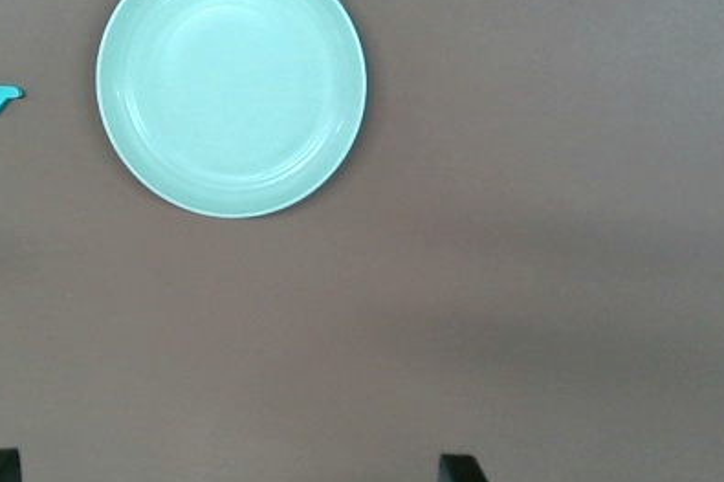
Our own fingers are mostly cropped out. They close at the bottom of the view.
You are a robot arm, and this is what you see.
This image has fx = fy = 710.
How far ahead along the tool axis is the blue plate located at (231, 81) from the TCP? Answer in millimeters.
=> Roughly 393 millimeters
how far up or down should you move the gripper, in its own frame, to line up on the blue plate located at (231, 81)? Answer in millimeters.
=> Up: 114 millimeters
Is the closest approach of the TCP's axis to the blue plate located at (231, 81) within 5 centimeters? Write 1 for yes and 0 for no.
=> 0
